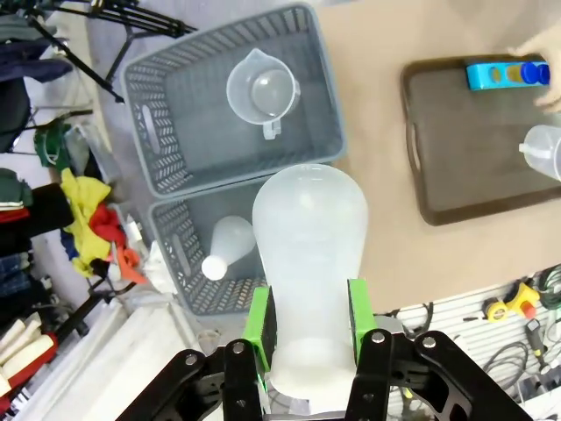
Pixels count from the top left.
Prompt: From the camera's point of view, is the spot at (x=166, y=174) more than 90 cm away?
Response: no

Prompt: Check if the flask at (x=310, y=238) is closer to camera than the spot at (x=496, y=172).
Response: yes

Prompt: Seen from the camera, which is farther off, the spot at (x=462, y=392) or the spot at (x=381, y=246)?
Response: the spot at (x=381, y=246)

